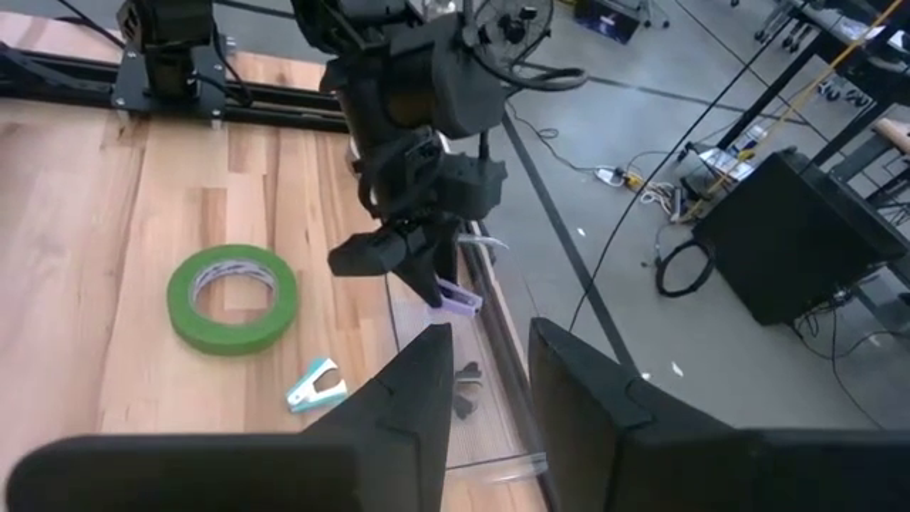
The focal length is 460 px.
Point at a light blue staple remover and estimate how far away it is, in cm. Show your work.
Position in the image: (304, 398)
Edge pixels: (308, 369), (320, 406)
Apparent span = sqrt((320 - 308)^2 + (406 - 369)^2) = 39 px
Real span ≈ 3.6 cm
Depth = focal length * real span / apparent span = 460 * 3.6 / 39 = 42.5 cm
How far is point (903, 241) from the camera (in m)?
1.787
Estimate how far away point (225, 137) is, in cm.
62.0
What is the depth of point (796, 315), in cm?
203.1
